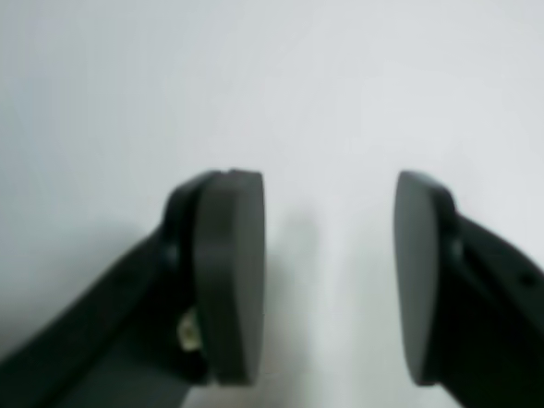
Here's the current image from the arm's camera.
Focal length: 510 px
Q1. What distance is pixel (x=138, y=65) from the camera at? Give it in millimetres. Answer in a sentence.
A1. From where the picture was taken, pixel (x=138, y=65) is about 246 mm away.

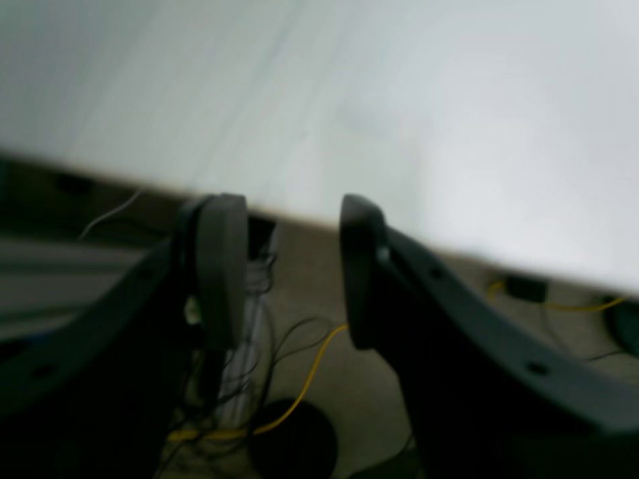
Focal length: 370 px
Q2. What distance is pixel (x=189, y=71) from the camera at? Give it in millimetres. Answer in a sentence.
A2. From where the picture was taken, pixel (x=189, y=71) is about 179 mm away.

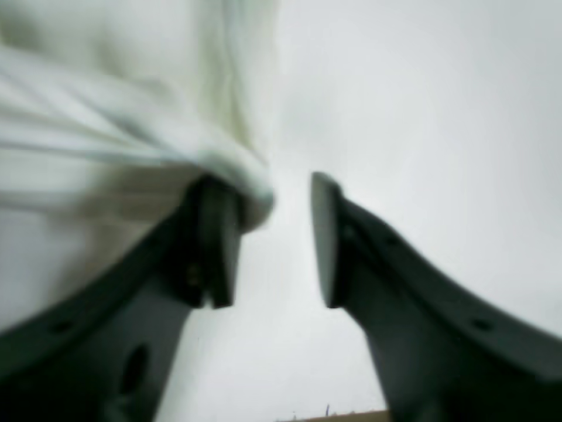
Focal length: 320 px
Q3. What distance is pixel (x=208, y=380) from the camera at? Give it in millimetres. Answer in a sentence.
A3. From where the picture was taken, pixel (x=208, y=380) is about 190 mm away.

